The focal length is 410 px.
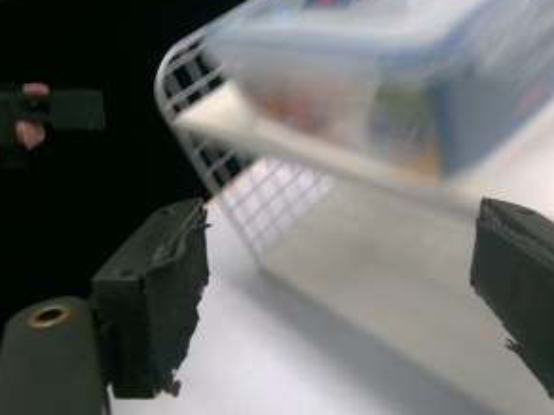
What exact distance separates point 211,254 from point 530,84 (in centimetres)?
41.5

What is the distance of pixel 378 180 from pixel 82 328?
182mm

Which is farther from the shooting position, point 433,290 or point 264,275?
point 264,275

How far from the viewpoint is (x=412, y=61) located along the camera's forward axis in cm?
15.8

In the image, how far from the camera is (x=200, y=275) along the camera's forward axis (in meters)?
0.095

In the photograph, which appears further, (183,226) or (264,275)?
(264,275)

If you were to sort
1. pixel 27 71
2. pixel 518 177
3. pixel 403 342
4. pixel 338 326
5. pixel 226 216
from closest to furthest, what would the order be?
pixel 518 177 → pixel 403 342 → pixel 338 326 → pixel 226 216 → pixel 27 71

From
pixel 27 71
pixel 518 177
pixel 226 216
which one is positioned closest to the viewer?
pixel 518 177

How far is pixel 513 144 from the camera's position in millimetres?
207

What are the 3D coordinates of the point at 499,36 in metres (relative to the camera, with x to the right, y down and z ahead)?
(0.096, -0.074, 0.170)

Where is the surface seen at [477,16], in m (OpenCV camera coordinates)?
(0.081, -0.078, 0.160)

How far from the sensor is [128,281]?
69mm

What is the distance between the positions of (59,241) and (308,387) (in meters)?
1.067

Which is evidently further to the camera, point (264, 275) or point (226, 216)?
point (226, 216)

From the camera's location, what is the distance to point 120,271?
7.2cm

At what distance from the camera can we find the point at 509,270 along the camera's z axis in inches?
3.25

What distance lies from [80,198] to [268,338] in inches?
37.27

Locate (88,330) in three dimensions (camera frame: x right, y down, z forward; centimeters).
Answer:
(-2.9, 1.9, 6.5)

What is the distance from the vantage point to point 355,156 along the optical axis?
0.240m

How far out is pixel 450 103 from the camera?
0.171m

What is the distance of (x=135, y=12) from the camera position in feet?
3.500

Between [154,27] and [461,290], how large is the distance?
1045mm

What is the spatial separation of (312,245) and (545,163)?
0.952 feet
